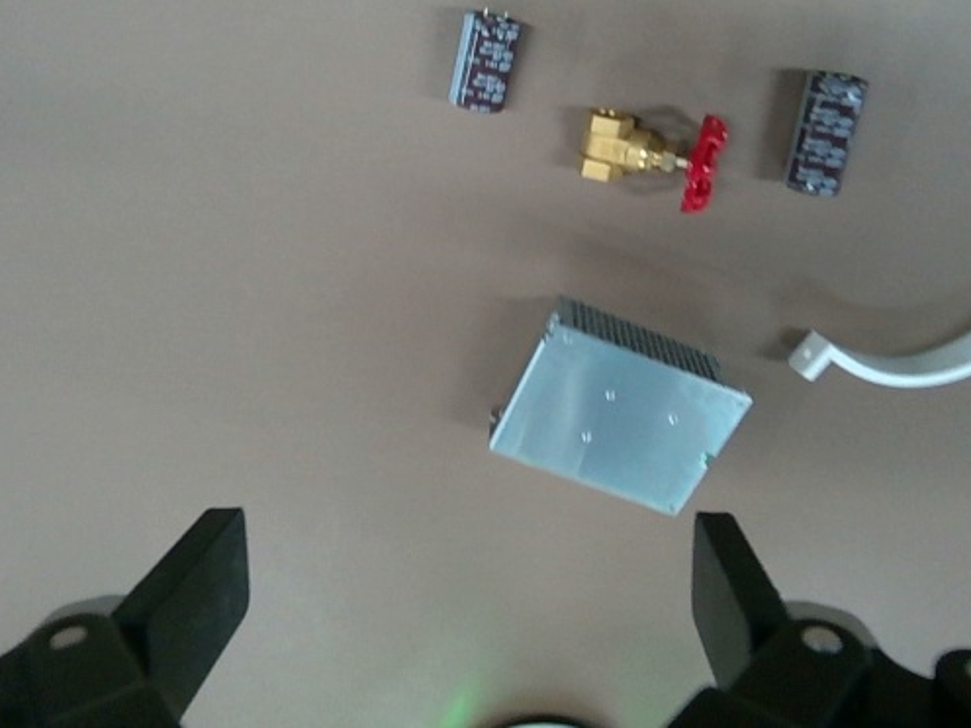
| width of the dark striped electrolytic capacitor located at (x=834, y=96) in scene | 0.029m. |
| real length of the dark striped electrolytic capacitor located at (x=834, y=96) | 0.064m. |
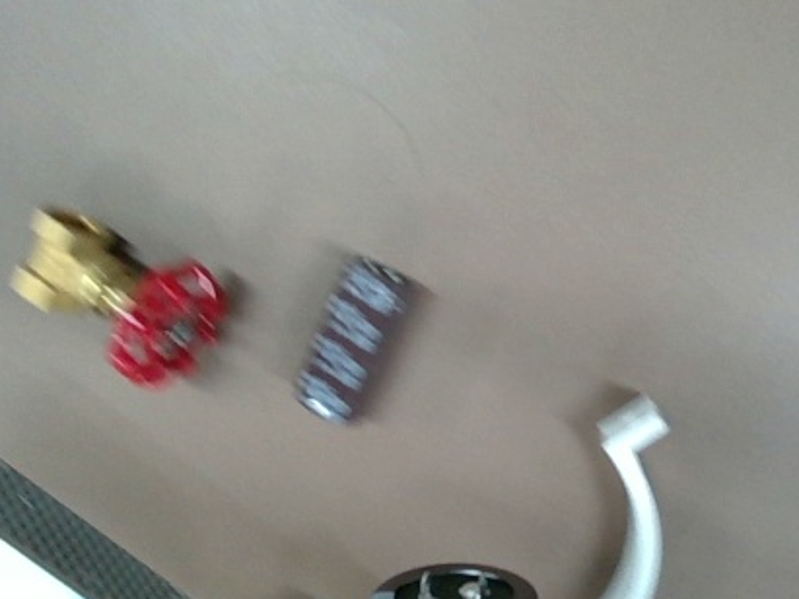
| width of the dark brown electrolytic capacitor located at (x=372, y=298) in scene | 0.029m. |
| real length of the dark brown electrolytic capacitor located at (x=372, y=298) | 0.064m. |
